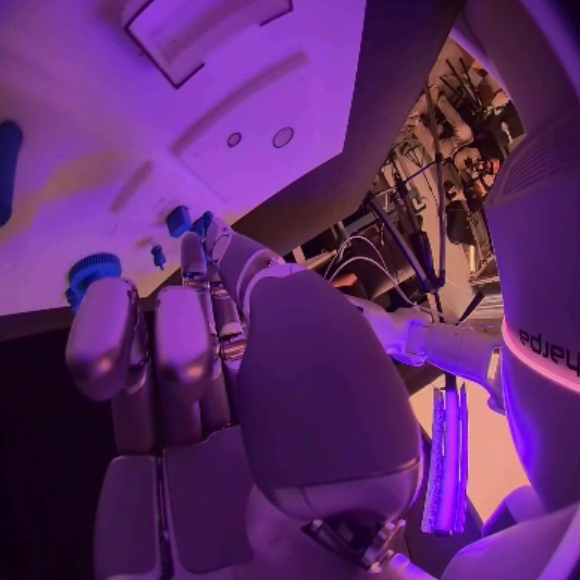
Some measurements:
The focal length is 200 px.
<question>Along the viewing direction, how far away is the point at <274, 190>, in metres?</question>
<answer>0.261 m.</answer>
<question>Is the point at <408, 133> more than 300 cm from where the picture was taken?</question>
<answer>No.</answer>
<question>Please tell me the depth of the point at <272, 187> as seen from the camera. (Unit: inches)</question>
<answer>9.9 in.</answer>
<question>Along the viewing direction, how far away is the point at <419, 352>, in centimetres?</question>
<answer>43.8 cm.</answer>
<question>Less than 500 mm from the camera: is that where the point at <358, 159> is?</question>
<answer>Yes.</answer>
